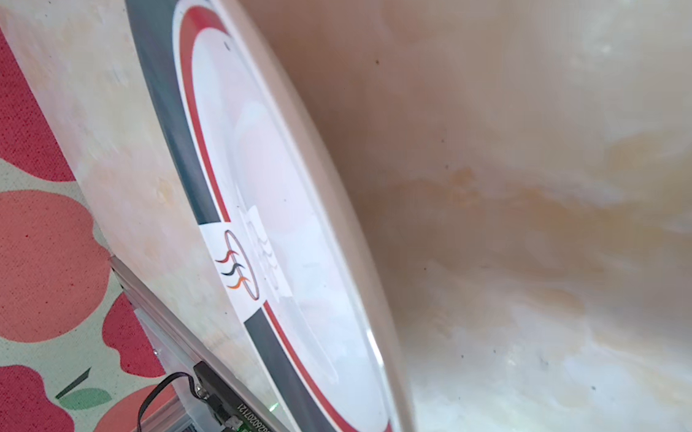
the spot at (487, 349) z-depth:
0.118 m
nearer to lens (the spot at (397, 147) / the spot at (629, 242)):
the spot at (629, 242)
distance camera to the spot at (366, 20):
0.099 m
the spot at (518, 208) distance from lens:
0.089 m
